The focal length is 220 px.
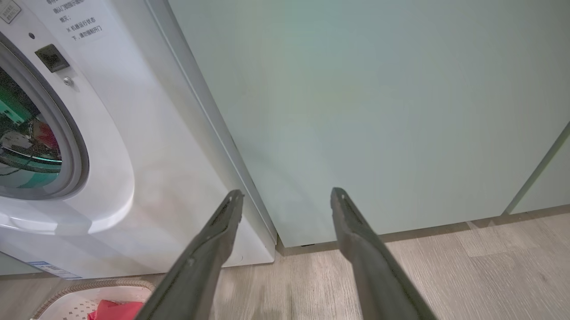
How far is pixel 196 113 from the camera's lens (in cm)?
23.0

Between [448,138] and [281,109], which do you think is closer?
[281,109]

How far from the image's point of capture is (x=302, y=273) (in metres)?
0.476

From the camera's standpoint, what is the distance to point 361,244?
2.84 inches

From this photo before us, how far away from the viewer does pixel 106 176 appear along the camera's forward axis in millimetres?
306

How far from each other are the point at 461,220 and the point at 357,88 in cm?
36.3

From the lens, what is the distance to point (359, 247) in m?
0.073

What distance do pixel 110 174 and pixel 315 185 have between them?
11.43 inches

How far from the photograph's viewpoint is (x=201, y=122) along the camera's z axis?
237mm

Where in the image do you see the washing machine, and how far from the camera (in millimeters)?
(146, 156), 253 millimeters

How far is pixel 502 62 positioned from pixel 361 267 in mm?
257

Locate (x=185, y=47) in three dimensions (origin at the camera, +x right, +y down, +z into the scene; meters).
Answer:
(-0.086, -0.101, 0.189)

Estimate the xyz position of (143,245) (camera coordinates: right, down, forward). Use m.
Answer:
(-0.267, 0.160, 0.412)

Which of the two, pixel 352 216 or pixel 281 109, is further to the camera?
pixel 281 109

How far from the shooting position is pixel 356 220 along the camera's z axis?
0.269 feet

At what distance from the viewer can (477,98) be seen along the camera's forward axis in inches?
8.65

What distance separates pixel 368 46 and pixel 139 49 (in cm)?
19.2

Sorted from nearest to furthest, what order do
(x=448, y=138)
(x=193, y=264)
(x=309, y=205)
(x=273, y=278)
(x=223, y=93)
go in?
(x=193, y=264) → (x=223, y=93) → (x=448, y=138) → (x=309, y=205) → (x=273, y=278)
